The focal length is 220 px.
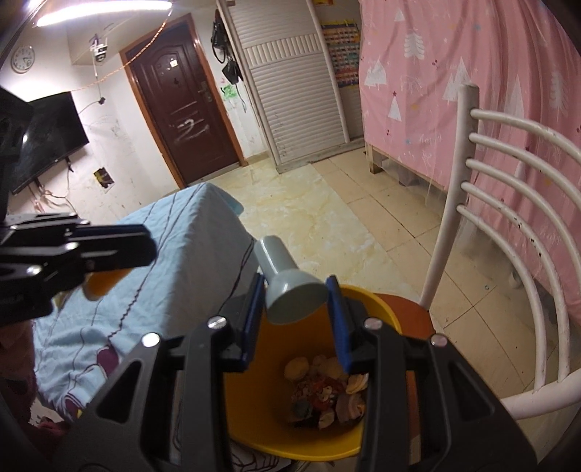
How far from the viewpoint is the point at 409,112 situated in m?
0.977

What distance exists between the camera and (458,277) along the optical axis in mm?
816

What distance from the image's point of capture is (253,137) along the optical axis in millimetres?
2400

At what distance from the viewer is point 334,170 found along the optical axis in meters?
1.853

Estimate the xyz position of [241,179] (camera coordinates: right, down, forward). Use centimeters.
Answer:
(-55.2, -51.5, 224.5)

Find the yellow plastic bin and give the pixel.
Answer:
[286, 431]

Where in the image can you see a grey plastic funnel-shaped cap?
(290,296)

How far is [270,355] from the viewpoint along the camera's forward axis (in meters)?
0.341

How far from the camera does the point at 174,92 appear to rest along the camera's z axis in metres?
1.879

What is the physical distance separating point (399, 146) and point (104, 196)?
7.384ft

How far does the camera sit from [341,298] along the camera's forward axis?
9.4 centimetres

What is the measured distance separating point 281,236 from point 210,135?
1.699 metres

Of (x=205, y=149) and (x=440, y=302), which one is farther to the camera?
(x=205, y=149)

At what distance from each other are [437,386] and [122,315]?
24.9cm

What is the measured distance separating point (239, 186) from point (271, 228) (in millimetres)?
873

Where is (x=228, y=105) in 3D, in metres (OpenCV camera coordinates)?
(-0.722, -1.352, 2.097)

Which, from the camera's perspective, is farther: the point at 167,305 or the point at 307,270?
the point at 307,270

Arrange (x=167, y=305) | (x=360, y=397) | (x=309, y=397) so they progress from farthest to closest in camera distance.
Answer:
1. (x=309, y=397)
2. (x=360, y=397)
3. (x=167, y=305)

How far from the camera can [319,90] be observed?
1696 mm
